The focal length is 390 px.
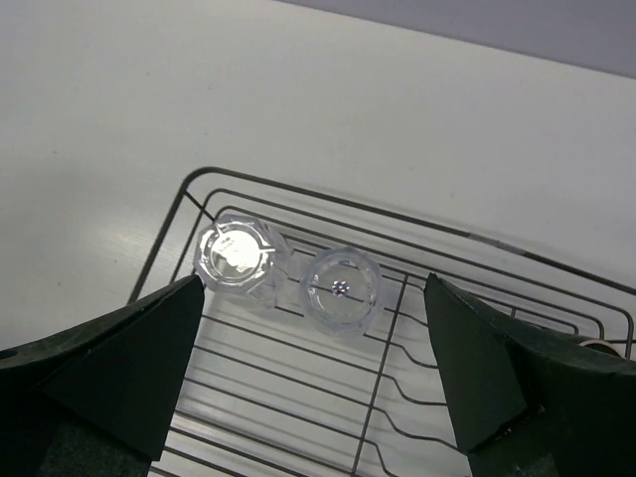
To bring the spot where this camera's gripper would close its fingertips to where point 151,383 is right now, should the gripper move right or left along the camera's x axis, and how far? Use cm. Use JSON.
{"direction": "left", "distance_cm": 4.4}

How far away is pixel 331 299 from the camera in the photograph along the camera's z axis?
0.302 meters

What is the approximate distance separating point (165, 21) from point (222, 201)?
0.265 metres

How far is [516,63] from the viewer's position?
1.553ft

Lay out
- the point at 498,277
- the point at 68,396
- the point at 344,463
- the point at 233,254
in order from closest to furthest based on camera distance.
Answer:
the point at 68,396 < the point at 233,254 < the point at 344,463 < the point at 498,277

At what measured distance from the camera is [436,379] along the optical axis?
1.267 ft

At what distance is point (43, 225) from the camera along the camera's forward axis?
43.7cm

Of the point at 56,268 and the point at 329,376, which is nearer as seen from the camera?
the point at 329,376

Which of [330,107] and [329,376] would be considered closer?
[329,376]

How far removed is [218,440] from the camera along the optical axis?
0.378 metres

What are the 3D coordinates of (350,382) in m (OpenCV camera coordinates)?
(0.024, 0.145, 0.387)

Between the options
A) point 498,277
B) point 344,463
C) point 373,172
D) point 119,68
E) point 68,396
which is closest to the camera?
point 68,396

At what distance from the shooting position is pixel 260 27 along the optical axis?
0.495 meters

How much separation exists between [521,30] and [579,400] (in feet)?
1.662

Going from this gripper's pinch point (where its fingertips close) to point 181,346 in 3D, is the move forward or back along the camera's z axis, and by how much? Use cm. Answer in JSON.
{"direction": "back", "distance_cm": 2.0}

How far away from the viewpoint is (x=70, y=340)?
0.281 ft

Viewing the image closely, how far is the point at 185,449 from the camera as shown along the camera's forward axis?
377 millimetres

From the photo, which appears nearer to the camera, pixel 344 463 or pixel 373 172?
pixel 344 463

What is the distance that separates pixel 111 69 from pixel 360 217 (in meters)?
0.366

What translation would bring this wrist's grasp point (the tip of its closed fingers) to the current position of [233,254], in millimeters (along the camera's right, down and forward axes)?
(-69, -4, 163)

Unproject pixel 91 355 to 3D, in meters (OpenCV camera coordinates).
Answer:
(-0.049, 0.025, 0.081)

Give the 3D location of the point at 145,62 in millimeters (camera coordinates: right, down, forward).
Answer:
(-227, -220, 487)

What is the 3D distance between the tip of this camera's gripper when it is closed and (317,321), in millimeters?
159

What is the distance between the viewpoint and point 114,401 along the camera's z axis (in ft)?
0.296

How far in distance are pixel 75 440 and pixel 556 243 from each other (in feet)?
1.489

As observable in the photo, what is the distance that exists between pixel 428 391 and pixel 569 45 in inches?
16.57

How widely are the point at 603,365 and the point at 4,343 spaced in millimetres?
523
